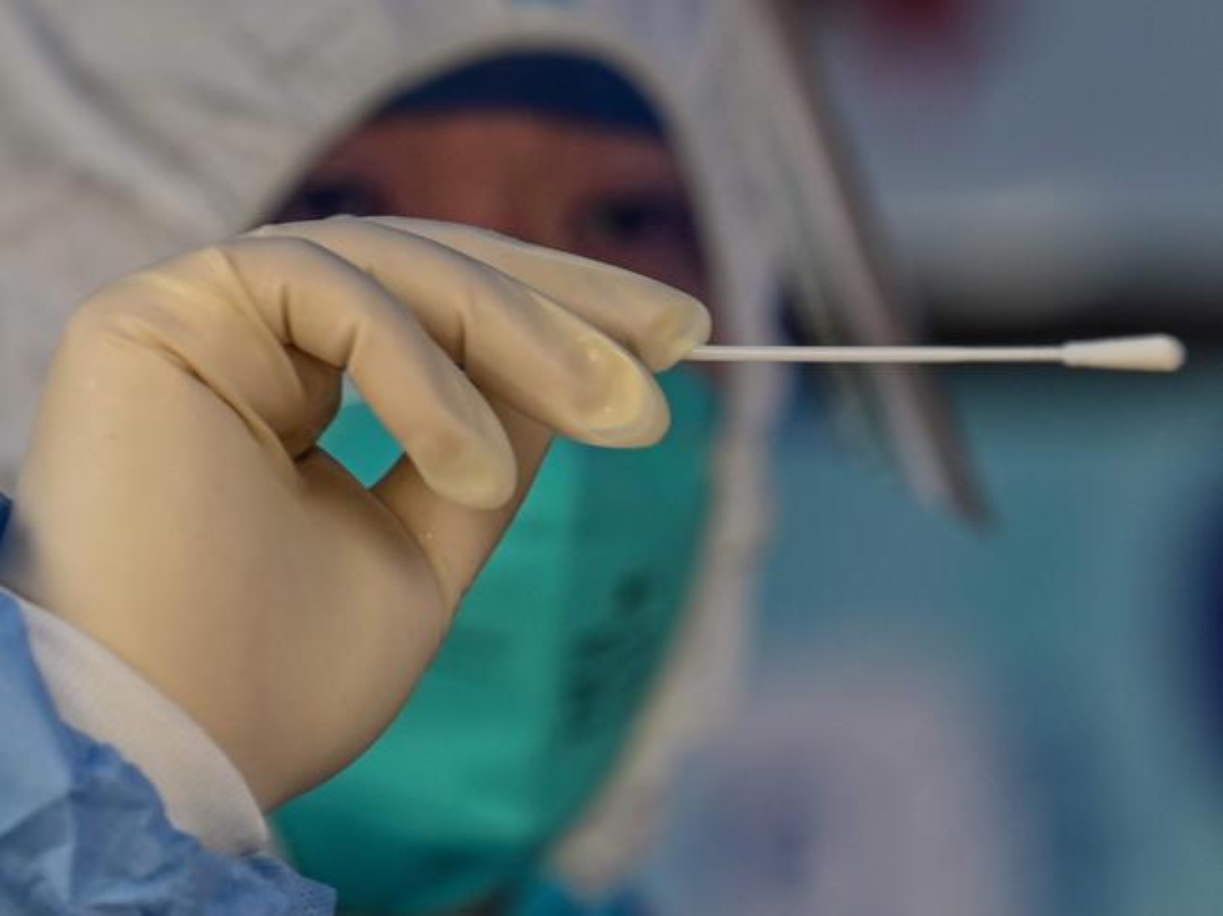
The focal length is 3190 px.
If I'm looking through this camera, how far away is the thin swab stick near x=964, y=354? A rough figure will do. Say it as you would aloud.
Forty-five centimetres
